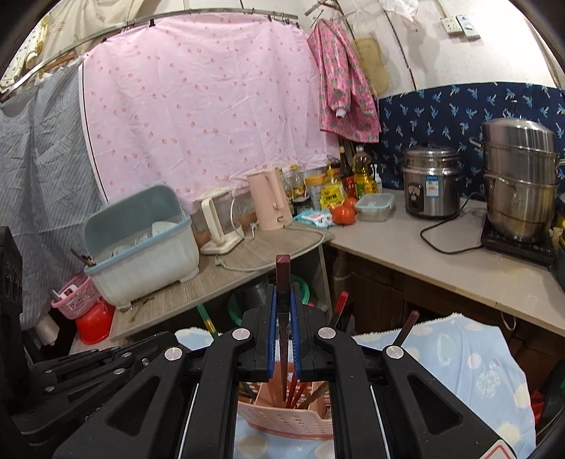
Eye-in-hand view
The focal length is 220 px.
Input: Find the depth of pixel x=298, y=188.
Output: 105.3 cm
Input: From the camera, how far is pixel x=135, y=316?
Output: 51.1 cm
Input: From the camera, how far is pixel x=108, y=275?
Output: 48.9 cm
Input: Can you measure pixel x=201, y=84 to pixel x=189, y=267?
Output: 74.5 cm
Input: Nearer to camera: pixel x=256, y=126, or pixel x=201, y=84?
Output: Pixel x=201, y=84
